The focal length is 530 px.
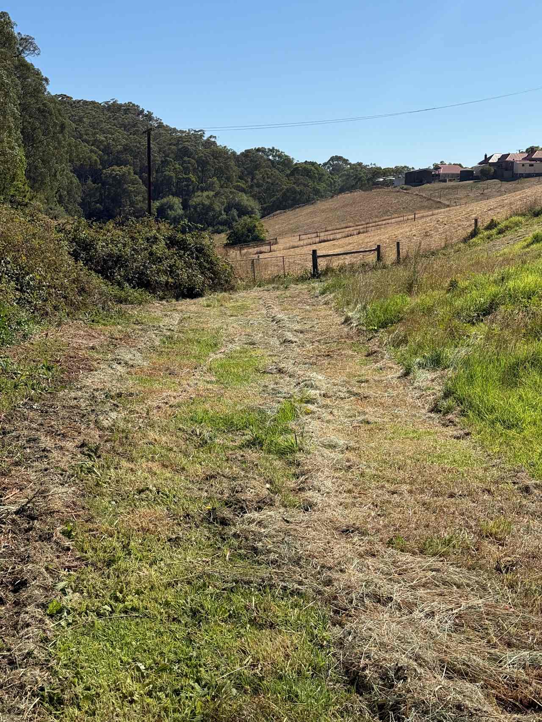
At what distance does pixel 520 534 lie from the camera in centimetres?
382

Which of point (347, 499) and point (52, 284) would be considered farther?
point (52, 284)

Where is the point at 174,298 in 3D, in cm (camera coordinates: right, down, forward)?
(-318, -205, 1730)

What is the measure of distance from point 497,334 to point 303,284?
42.1 feet

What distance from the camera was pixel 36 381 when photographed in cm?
695

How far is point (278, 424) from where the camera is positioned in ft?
19.9

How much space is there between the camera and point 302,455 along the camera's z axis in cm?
525

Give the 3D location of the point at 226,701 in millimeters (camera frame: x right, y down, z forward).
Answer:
(-220, 1674, 2584)

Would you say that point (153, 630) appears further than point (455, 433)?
No

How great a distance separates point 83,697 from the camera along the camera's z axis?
2609 millimetres

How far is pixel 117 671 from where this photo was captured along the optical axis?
275 cm

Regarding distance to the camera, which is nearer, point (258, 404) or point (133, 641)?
point (133, 641)

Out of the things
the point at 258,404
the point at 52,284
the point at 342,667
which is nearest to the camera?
the point at 342,667

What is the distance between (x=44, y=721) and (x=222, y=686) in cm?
85

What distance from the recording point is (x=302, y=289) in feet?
61.9

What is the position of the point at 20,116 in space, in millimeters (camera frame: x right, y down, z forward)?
(-19089, -18717, 40125)

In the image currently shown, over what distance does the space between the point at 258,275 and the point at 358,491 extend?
1963 centimetres

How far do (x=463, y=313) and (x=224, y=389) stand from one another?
4.61m

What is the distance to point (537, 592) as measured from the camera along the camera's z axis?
3213 millimetres

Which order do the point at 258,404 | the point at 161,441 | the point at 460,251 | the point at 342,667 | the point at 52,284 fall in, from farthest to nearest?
the point at 460,251 → the point at 52,284 → the point at 258,404 → the point at 161,441 → the point at 342,667

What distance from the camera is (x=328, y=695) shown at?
2.60 metres

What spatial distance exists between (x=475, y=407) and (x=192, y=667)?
434 cm

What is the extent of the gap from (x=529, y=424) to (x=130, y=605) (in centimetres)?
421
